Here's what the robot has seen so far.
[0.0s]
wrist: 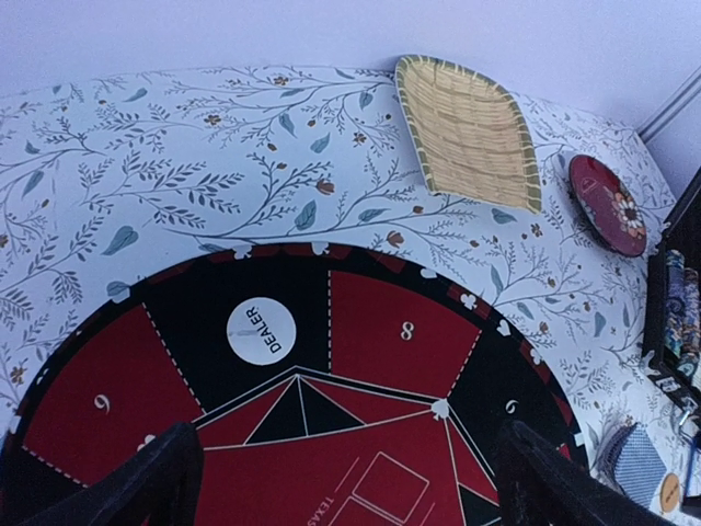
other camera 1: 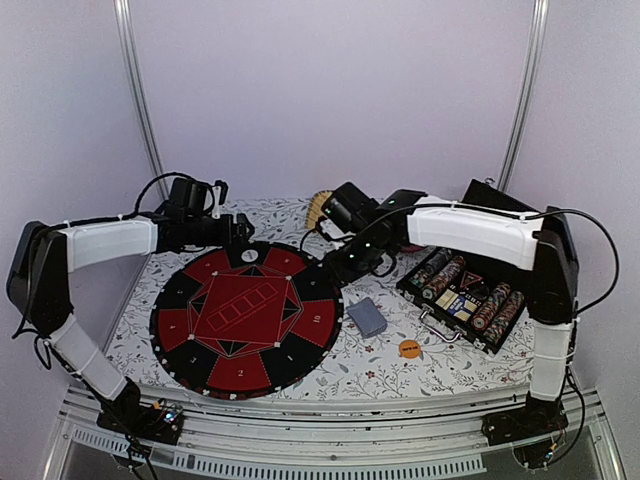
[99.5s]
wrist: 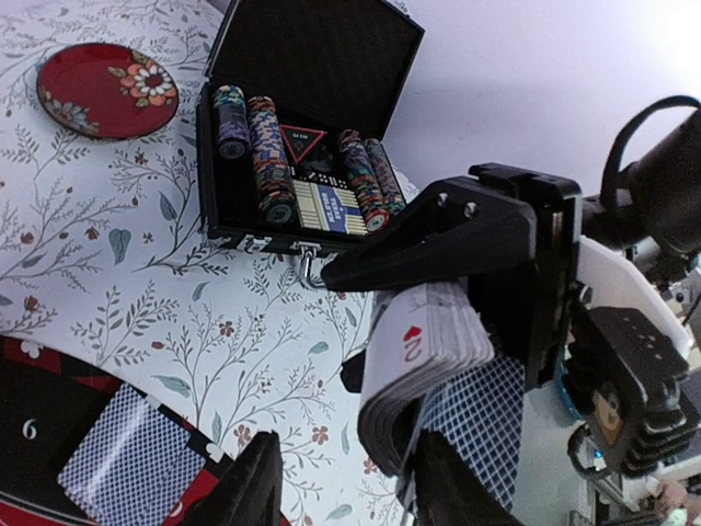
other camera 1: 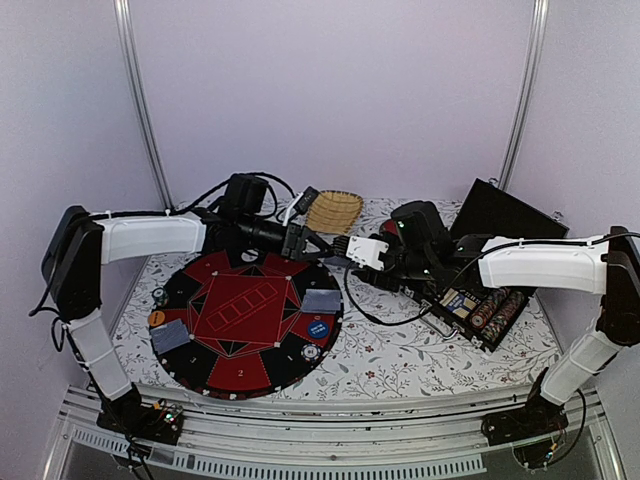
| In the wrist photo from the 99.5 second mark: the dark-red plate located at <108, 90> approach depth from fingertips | 11.5 in |
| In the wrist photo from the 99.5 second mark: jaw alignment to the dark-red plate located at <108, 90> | 9.9 in to the left, then 4.4 in up |
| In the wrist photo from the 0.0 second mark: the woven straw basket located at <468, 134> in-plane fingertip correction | 5.4 in to the right, then 1.8 in up |
